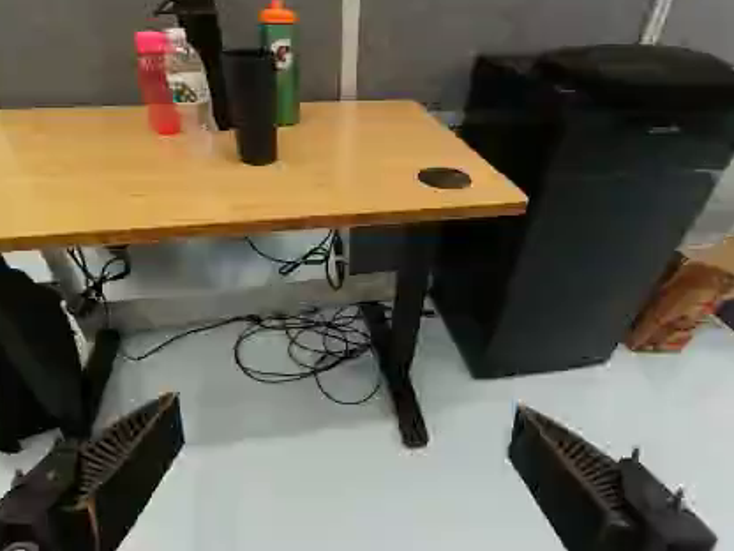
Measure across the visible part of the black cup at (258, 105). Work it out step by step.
Physical span ≈ 7.4 cm
Opposite edges: (230, 108), (276, 104)
Span in the image = √((276 - 230)² + (108 - 104)²) = 46 px
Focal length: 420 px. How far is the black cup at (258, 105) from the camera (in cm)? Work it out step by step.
Distance from the camera = focal length × physical span / span in the image = 420 × 7.4 / 46 = 67.6 cm
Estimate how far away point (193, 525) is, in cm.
91.6
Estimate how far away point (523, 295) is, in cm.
109.2
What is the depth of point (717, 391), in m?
1.332
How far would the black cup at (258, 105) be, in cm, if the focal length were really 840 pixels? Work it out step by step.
Distance from the camera = focal length × physical span / span in the image = 840 × 7.4 / 46 = 135.1 cm
